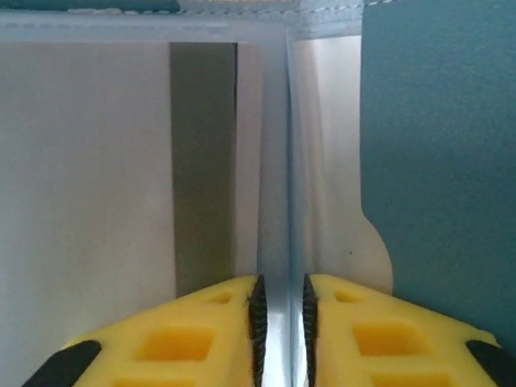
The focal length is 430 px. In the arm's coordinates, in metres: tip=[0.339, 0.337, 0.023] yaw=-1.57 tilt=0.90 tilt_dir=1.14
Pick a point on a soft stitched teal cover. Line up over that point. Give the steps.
Soft stitched teal cover: pixel (497, 92)
Where the gripper would land: (287, 295)
Offset right in the picture ≈ 0.039 m
Offset up in the picture ≈ 0.045 m
Picture right, in the arm's axes = (cos(yaw), sin(yaw)) = (cos(-1.57), sin(-1.57)) = (0.001, -1.000)
Picture up, in the arm's axes = (-sin(yaw), cos(yaw)) = (1.000, 0.001)
Move = offset right × picture right + offset up × picture up = 0.039 × (0.001, -1.000) + 0.045 × (1.000, 0.001) = (0.045, -0.039) m
Target = tip + move = (0.339, 0.337) + (0.045, -0.039) = (0.384, 0.298) m
Distance to move = √(0.045² + (-0.039)²) = 0.060 m
Lined up to begin with (within 0.02 m)? 0.060 ≥ 0.02, so no
